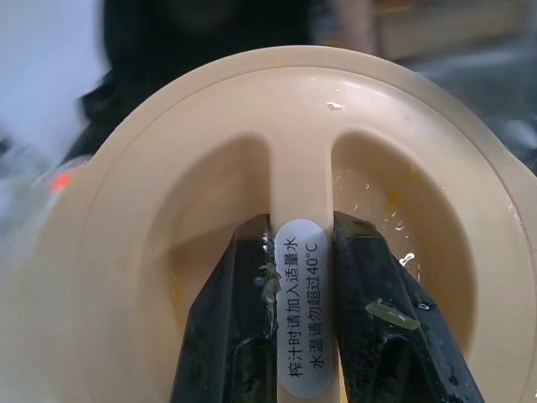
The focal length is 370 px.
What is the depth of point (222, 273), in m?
0.071
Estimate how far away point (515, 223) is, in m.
0.102
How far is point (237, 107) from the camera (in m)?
0.104
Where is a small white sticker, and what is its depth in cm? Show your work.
Pixel: (305, 359)
Edges: (302, 219), (305, 397)
Size in the image = sqrt((305 - 302)^2 + (397 - 219)^2) = 178 px
Actual size ≈ 3.8 cm
Distance = focal length * actual size / size in the image = 370 * 3.8 / 178 = 7.9 cm
